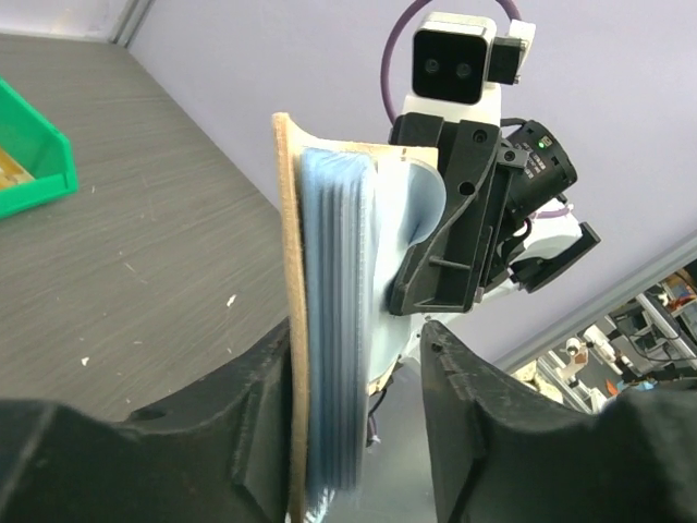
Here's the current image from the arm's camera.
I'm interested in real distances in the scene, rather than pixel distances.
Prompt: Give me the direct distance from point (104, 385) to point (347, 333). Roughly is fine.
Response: 19 in

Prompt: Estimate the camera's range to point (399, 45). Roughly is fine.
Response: 32 in

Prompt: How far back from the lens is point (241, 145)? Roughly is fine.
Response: 38 in

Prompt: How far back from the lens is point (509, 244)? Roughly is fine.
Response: 15 in

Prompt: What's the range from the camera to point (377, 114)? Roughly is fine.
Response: 34 in

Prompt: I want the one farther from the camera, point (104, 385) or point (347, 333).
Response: point (104, 385)

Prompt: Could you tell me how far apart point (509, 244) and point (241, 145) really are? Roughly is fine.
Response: 28 in

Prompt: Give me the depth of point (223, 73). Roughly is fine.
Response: 37 in

